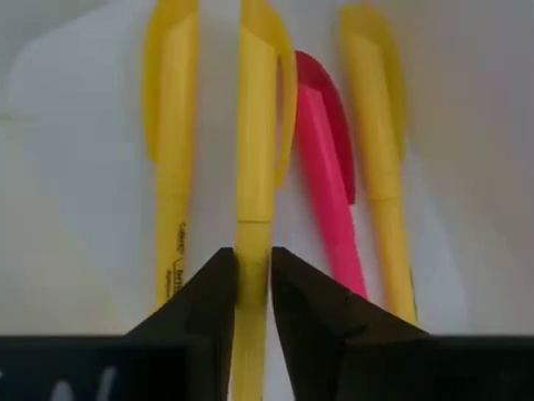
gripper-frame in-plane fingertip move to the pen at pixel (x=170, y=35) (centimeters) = left 2.5 / up 6.6
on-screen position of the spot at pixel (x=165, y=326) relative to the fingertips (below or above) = below
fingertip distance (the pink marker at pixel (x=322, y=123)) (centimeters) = 4.9
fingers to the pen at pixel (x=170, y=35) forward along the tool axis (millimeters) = 18
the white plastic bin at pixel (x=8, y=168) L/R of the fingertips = left
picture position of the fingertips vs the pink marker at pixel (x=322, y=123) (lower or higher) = lower
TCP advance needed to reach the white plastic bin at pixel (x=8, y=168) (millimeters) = 16
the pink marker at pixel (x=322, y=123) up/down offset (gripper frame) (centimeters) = up 4.1
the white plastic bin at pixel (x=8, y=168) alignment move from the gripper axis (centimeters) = left 7.9 / up 2.6
